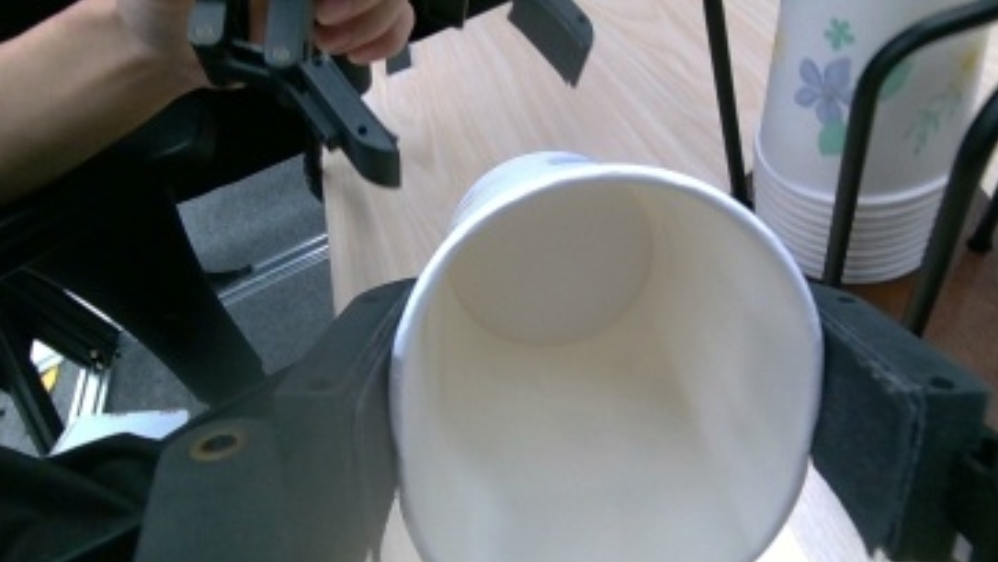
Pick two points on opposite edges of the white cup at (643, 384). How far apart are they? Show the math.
Real span ≈ 5.8 cm
Endpoints: (392, 384), (820, 384)
Apparent span = 820 − 392 = 428 px
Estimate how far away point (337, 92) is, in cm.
17.3
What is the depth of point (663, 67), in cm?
37.2
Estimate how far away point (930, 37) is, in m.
0.138
